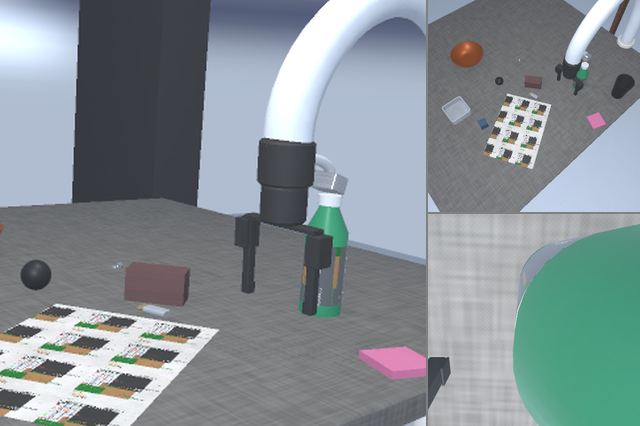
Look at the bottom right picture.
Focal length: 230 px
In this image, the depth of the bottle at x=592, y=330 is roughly 31 millimetres.
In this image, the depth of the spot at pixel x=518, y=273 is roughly 148 millimetres.
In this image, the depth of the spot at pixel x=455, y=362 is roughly 165 millimetres.
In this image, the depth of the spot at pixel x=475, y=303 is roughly 153 millimetres.
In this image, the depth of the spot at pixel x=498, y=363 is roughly 167 millimetres.
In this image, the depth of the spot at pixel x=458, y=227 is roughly 138 millimetres.
